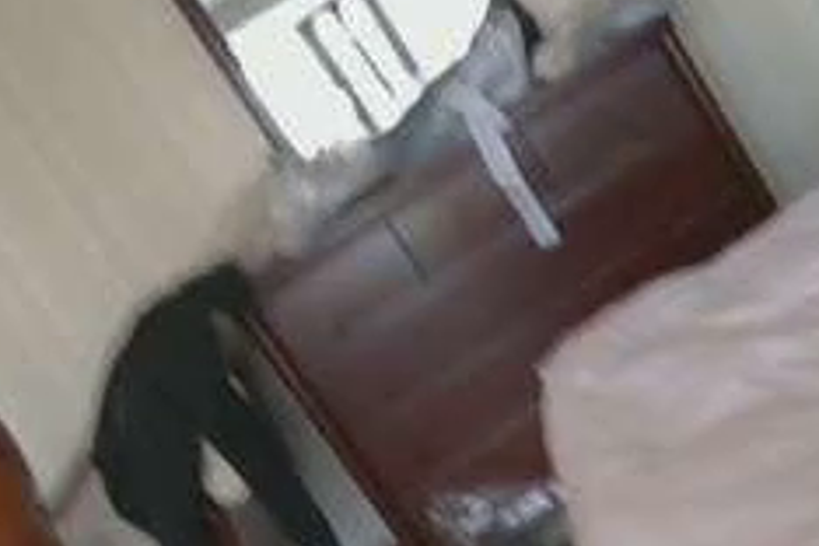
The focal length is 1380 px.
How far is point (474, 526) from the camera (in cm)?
318.9
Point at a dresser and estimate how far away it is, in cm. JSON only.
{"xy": [414, 323], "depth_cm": 314.4}
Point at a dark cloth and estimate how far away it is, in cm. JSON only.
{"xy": [173, 400], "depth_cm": 280.1}
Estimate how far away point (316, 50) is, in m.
3.41
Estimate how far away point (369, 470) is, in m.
3.22
